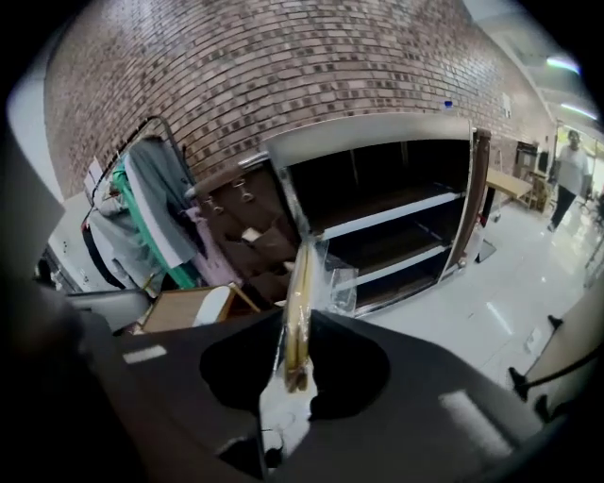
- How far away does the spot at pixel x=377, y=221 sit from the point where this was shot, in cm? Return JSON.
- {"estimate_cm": 46.3}
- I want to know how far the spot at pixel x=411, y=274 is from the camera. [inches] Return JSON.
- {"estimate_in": 32.3}
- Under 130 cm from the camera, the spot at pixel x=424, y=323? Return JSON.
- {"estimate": true}
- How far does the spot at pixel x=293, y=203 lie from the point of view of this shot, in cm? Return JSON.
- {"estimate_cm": 36.9}
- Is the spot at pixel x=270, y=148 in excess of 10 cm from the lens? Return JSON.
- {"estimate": true}
